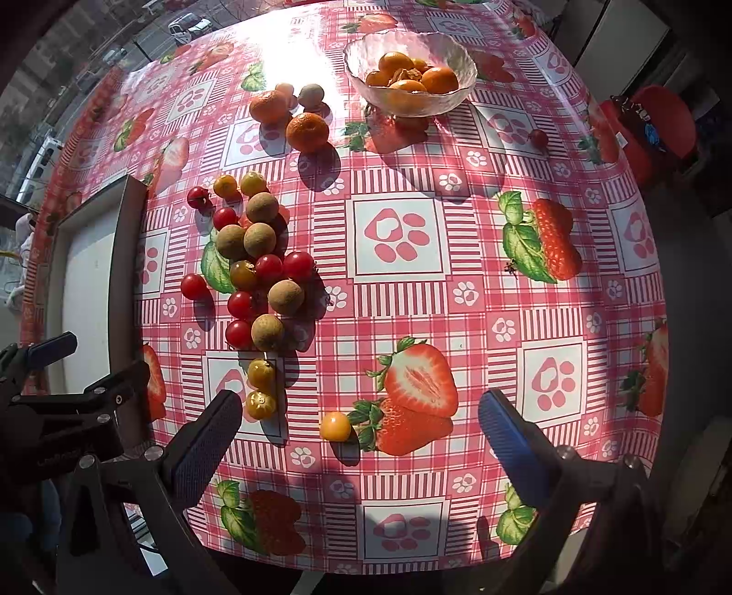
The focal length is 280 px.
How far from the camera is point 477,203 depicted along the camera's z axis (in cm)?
19.8

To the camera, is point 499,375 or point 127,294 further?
point 127,294

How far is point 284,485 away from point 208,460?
0.476 ft

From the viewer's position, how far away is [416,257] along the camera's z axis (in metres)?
0.198

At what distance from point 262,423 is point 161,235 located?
20.4cm

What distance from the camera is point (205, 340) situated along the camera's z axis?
20.5 centimetres

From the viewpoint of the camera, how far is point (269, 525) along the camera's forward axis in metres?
0.184

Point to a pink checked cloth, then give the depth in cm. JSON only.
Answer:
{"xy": [458, 321], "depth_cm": 19.1}

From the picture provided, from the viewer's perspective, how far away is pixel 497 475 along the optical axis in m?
0.176

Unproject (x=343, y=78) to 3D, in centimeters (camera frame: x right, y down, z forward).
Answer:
(-1.7, -24.9, 22.2)

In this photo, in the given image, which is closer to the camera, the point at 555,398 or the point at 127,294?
the point at 555,398

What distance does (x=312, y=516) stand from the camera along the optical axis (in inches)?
7.22

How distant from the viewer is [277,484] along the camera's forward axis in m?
0.189

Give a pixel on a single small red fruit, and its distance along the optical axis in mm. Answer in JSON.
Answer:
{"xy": [539, 136], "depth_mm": 186}

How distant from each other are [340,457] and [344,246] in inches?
6.15

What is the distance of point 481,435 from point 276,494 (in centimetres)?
16.9

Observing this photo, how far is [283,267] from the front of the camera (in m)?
0.188

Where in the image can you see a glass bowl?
(451,51)

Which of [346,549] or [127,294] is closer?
[346,549]

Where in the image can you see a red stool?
[664, 124]

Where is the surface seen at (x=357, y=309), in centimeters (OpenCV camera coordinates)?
(-0.1, -0.2, 19.7)
